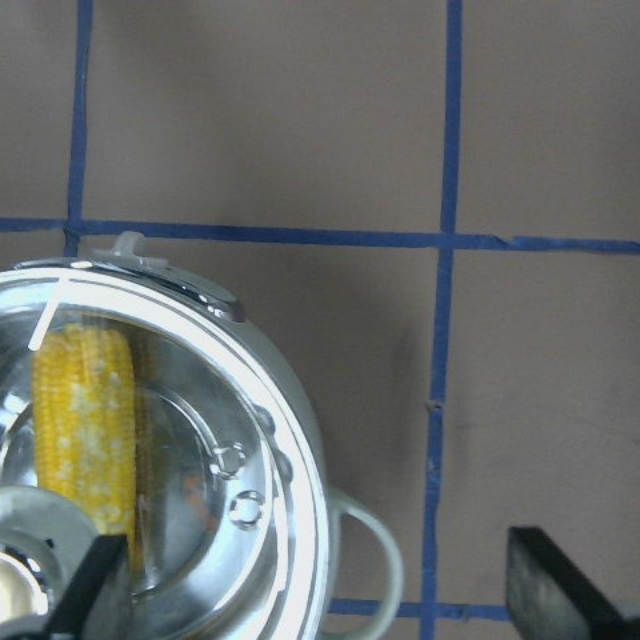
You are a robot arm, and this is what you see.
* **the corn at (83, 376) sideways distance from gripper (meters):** 0.10 to the left
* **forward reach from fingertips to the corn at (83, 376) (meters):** 0.15
